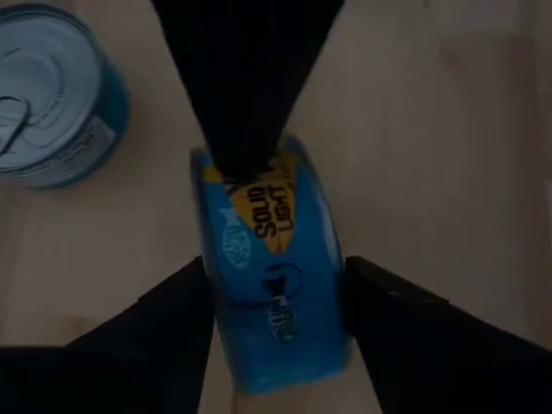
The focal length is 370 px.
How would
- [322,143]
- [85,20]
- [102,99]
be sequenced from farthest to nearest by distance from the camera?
[85,20], [322,143], [102,99]

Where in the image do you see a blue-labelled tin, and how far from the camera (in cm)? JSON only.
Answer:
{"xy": [267, 270], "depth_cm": 9.2}

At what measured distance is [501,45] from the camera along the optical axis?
19.7cm

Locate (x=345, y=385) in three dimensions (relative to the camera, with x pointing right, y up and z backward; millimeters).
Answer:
(30, -77, -161)

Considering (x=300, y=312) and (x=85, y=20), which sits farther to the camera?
(x=85, y=20)

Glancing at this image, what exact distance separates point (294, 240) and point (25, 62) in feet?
0.536

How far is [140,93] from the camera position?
0.195m

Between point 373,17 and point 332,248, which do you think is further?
point 373,17

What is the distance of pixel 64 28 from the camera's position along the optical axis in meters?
0.169

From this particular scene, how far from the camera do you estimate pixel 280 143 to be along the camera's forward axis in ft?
0.334

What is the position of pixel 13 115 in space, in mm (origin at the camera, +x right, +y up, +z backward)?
(-120, 42, -162)

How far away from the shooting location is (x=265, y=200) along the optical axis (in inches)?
3.70

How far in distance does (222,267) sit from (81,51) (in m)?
0.140

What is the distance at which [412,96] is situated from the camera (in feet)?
0.627

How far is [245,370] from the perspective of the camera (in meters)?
0.095

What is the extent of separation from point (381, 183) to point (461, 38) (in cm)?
9.0

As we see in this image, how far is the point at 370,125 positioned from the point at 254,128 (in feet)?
0.390

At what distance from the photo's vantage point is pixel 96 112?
16.3cm
